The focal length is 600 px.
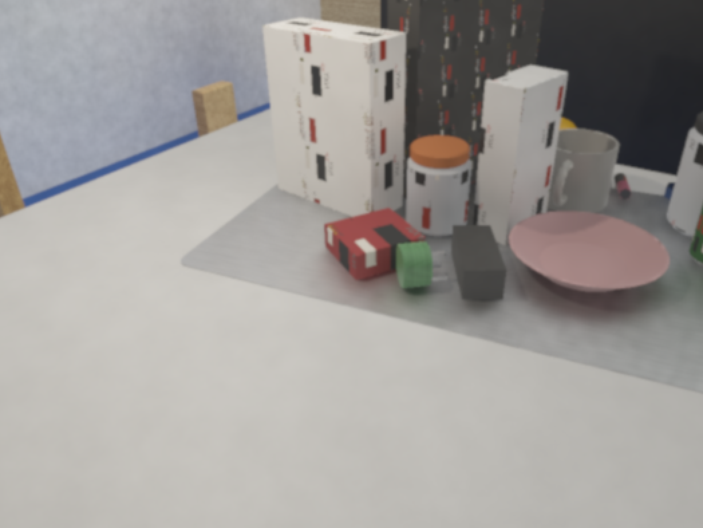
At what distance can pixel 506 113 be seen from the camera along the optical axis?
58.8 centimetres

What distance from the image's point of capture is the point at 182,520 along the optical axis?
1.262 feet

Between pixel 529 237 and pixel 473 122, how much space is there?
186mm

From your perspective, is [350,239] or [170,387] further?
[350,239]

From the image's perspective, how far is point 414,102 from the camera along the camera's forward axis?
2.241 feet

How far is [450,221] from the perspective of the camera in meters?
0.66

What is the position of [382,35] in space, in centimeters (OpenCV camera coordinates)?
(3.2, -23.9, 62.4)

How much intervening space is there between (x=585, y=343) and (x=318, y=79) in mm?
391

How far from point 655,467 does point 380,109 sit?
42.2 centimetres

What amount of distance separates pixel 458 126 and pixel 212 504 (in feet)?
1.71

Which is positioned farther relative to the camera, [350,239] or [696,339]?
[350,239]

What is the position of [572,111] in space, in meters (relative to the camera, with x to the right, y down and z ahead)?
(0.434, -0.299, 1.172)

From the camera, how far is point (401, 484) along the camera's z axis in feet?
1.32

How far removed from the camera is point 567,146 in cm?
75.4

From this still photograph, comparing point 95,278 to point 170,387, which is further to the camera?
point 95,278

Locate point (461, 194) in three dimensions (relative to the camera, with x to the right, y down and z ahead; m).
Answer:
(0.119, -0.075, 0.652)

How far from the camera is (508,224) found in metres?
0.64

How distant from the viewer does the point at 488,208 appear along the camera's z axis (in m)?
0.65

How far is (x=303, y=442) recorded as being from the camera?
43.5 centimetres

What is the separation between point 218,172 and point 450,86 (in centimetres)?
34.9

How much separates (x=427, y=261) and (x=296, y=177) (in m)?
0.26
